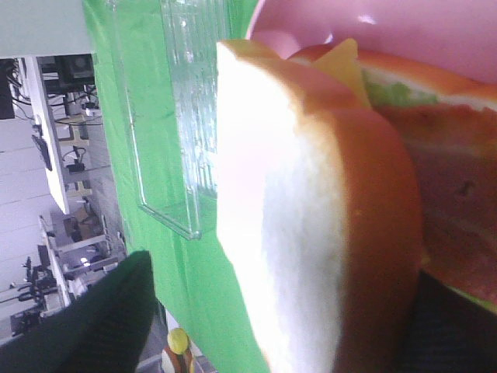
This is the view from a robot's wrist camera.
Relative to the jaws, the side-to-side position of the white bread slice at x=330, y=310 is 0.7 in right.
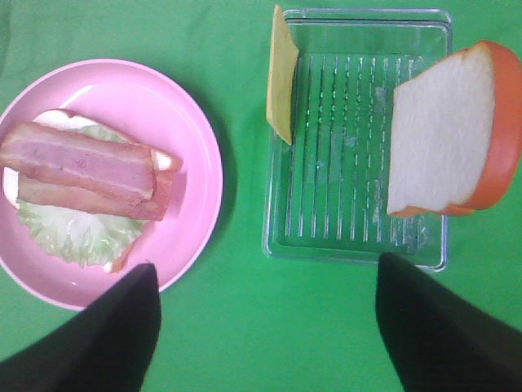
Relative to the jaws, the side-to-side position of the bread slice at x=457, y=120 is 4.7 in right.
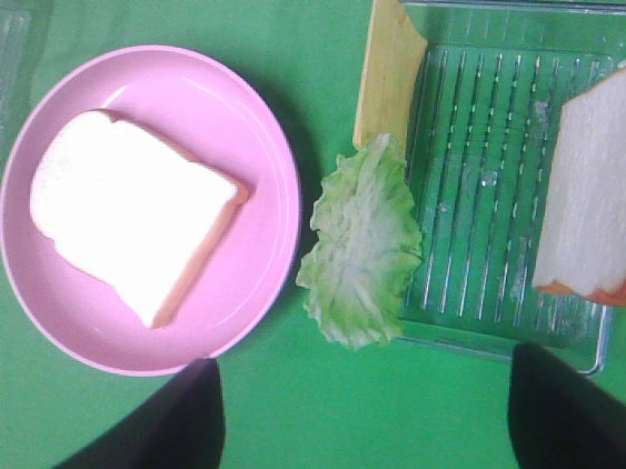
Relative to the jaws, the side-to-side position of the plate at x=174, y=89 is 4.6 in left.
